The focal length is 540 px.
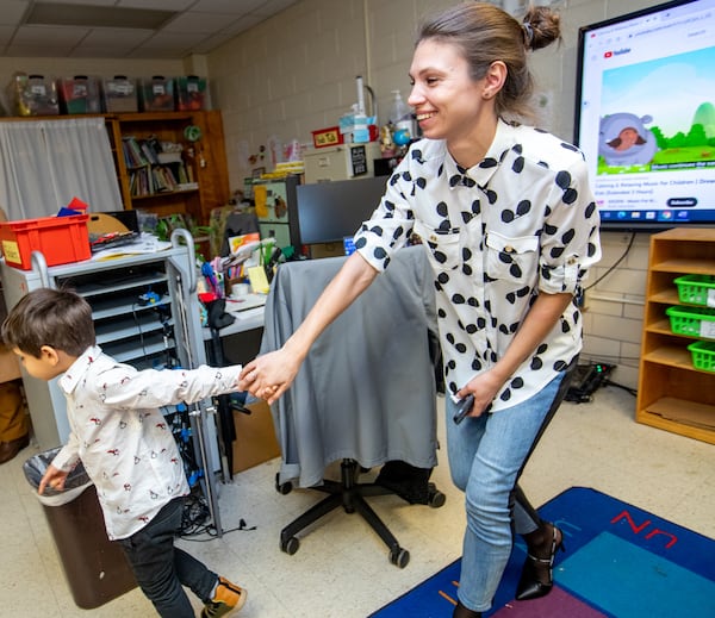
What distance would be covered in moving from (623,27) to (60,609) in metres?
3.19

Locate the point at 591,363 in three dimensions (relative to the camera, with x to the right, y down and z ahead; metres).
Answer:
(1.29, 0.30, 3.00)

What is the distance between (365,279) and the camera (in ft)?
4.50

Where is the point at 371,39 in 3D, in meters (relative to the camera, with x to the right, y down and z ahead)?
(0.10, -1.90, 3.83)

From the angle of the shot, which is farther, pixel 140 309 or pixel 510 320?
pixel 140 309

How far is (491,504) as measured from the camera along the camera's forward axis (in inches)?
49.7

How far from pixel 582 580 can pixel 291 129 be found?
163 inches

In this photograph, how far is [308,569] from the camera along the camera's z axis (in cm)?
178

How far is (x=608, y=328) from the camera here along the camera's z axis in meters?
2.94

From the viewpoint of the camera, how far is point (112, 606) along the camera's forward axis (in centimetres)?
169

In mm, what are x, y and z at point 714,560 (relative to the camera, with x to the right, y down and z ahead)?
(1099, 774, 1672)

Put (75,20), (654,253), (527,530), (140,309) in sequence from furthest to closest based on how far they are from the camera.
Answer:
(75,20) → (654,253) → (140,309) → (527,530)

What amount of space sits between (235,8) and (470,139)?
3988 mm

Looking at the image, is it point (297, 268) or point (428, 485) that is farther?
point (428, 485)

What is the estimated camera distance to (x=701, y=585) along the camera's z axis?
62.2 inches

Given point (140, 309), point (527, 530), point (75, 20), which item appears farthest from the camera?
point (75, 20)

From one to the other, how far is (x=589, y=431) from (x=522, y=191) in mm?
1757

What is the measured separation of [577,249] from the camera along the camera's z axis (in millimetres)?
1181

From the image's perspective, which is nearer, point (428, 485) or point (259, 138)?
point (428, 485)

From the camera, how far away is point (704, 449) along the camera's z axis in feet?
7.59

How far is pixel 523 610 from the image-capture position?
5.07ft

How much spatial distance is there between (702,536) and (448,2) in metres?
3.04

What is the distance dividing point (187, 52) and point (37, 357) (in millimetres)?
5343
